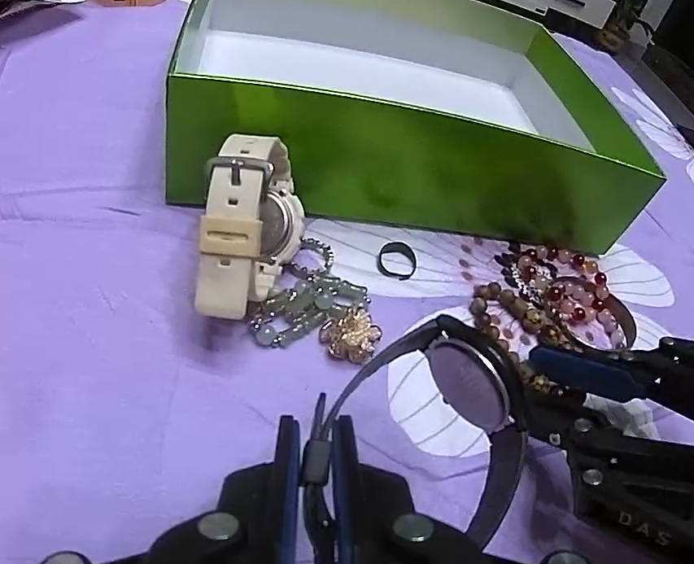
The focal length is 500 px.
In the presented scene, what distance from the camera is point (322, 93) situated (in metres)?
0.19

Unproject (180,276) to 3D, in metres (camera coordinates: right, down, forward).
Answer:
(-0.073, -0.003, 0.211)

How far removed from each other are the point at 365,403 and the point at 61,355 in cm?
12.5

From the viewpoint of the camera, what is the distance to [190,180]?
0.22 m

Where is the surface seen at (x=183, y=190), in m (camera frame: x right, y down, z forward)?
(-0.078, -0.044, 0.228)

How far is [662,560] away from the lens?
11.7 cm

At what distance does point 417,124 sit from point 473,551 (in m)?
0.18

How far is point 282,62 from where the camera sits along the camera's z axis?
0.34 m

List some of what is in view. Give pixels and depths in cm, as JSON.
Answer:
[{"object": "green box", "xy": [394, 168], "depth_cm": 23.2}, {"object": "purple cloth", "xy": [3, 356], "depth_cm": 16.4}, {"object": "black wristwatch", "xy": [464, 384], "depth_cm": 13.3}]

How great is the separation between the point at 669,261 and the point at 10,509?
0.44 metres

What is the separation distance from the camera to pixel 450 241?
0.27 meters

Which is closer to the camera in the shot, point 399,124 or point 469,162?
point 399,124

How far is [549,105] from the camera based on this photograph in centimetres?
36.7

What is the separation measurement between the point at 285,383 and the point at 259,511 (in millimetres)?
113

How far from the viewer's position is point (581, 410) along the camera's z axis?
0.591 ft

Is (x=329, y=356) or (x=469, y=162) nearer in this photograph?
(x=329, y=356)

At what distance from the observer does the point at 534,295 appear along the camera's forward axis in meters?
0.27

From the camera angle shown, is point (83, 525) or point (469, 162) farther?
point (469, 162)
